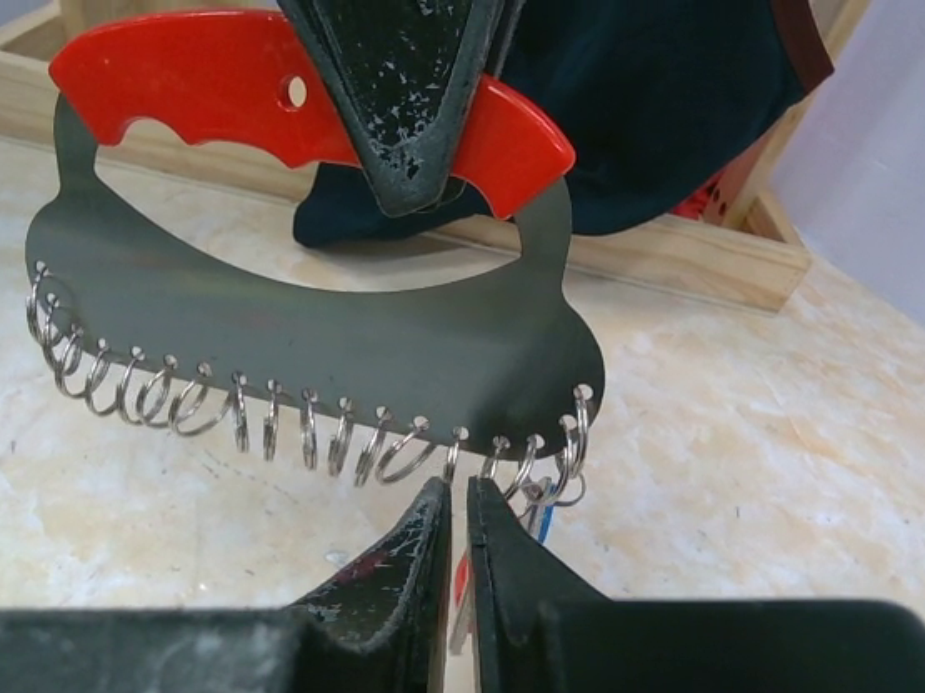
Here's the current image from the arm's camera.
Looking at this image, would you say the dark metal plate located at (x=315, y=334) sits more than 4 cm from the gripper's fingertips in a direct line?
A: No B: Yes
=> B
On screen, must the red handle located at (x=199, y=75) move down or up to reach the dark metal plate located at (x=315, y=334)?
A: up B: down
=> B
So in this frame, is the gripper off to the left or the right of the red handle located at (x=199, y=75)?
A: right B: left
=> A
